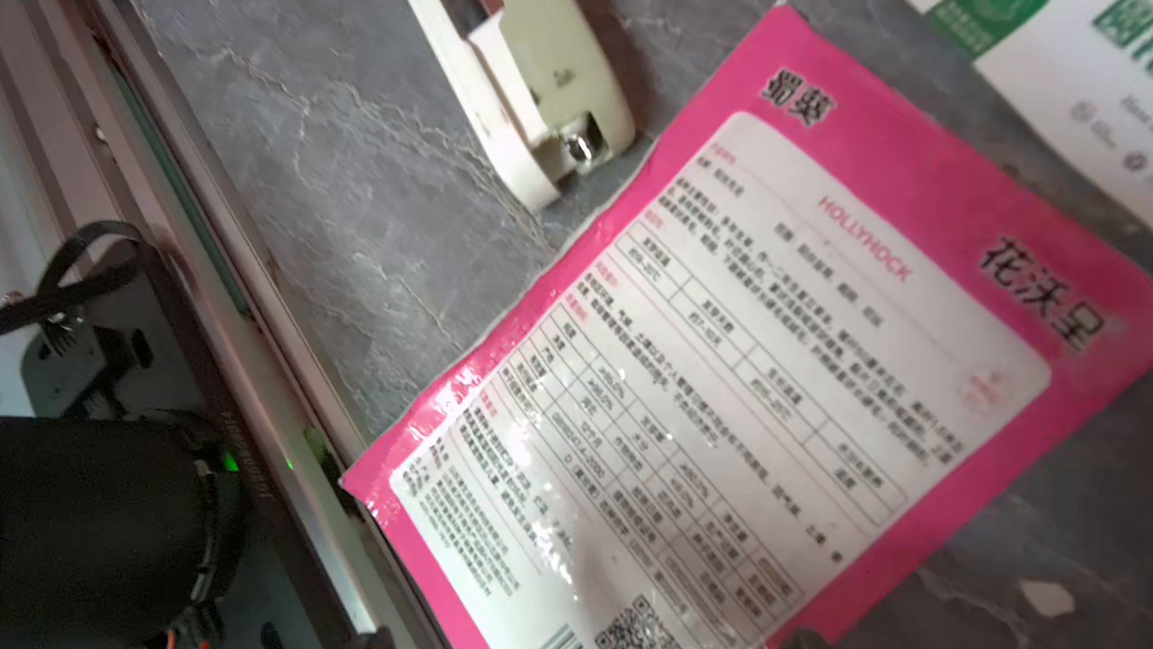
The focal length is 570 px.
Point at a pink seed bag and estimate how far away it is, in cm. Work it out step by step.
Location: (743, 408)
Opposite edges: (448, 640), (992, 164)
Apparent size = √((992 − 448)² + (640 − 164)²) = 723 px
Real size ≈ 17.3 cm
Depth = focal length × real size ÷ apparent size = 570 × 17.3 ÷ 723 = 13.6 cm
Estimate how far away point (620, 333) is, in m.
0.151
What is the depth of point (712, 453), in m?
0.141
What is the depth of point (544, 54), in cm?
14.2
